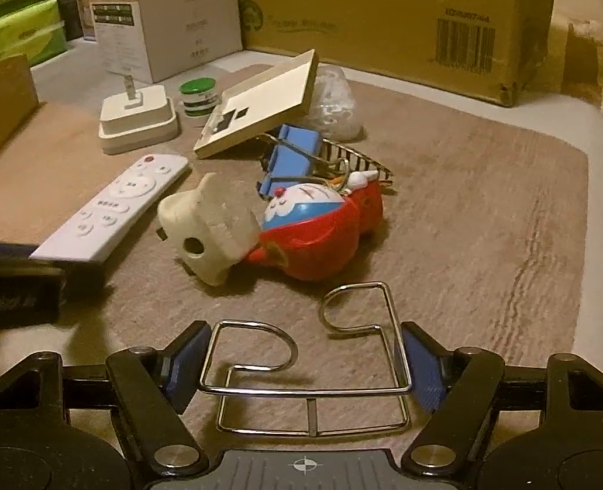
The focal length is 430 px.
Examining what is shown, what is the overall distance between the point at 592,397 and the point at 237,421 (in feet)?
0.408

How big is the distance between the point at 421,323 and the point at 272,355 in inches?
2.60

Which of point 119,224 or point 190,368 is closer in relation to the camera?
point 190,368

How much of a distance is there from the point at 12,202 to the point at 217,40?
0.299m

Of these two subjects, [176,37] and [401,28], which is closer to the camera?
[401,28]

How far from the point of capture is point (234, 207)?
20.6 centimetres

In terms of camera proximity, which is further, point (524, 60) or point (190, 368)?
point (524, 60)

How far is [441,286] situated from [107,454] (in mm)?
174

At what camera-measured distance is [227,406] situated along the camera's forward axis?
16.2 centimetres

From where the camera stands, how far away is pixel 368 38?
388 millimetres

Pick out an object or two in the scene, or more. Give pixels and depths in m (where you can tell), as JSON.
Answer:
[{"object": "green-capped small jar", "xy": [199, 97], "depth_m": 0.323}, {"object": "white charger", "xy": [137, 116], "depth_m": 0.305}, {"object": "white flat box", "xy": [262, 102], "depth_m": 0.306}, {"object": "wire double hook rack", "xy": [311, 393]}, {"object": "cream plug adapter", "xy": [203, 230], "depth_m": 0.186}]

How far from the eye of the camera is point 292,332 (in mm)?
188

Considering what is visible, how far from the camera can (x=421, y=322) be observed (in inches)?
7.34

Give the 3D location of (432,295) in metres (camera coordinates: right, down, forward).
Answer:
(0.061, 0.024, 0.197)

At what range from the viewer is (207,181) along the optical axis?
0.654 feet

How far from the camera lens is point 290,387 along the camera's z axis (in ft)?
0.549

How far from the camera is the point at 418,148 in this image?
296 mm

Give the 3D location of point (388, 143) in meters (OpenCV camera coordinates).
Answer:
(0.062, -0.072, 0.302)
